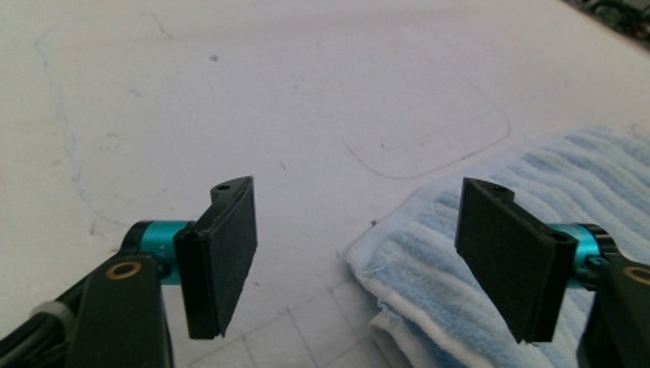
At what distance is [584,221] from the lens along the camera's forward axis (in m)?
0.20

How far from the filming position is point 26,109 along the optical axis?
16.7 centimetres

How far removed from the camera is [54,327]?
0.06m

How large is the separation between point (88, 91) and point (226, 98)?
0.07m

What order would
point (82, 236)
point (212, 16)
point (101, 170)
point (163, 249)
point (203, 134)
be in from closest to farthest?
point (163, 249)
point (82, 236)
point (101, 170)
point (203, 134)
point (212, 16)

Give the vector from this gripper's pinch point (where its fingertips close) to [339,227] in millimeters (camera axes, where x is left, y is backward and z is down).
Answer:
(3, -51, 14)

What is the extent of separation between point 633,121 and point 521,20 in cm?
18.1

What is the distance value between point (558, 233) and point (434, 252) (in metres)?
0.08

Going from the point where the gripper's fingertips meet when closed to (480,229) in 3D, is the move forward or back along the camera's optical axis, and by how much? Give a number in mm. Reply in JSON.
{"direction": "back", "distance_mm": 20}

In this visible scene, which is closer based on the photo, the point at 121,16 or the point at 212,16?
the point at 121,16

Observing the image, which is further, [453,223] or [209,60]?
[209,60]

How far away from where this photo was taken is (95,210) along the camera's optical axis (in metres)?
0.14

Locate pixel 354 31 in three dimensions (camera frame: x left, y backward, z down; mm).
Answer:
(-26, -292, -134)

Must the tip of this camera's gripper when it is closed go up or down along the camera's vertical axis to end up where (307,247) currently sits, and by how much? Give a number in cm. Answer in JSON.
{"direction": "down", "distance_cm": 2.2}

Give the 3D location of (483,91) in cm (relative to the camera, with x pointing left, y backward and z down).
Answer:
(-13.2, -27.6, -7.7)

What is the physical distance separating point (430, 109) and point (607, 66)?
11.24 inches

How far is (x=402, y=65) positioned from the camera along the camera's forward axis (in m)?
0.27

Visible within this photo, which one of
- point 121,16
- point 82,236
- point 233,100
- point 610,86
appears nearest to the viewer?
point 82,236

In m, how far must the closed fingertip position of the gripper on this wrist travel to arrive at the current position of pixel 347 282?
0.05

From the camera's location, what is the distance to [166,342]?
0.05 metres

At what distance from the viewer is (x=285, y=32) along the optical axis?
0.27 metres

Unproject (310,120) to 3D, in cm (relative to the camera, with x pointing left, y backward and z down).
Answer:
(0.9, -20.8, -4.0)

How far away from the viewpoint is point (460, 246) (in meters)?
0.11

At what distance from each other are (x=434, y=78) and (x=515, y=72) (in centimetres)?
10.1

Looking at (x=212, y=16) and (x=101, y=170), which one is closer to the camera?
(x=101, y=170)

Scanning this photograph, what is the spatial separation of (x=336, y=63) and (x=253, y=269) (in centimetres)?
17.5

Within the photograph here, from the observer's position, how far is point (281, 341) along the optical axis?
127mm
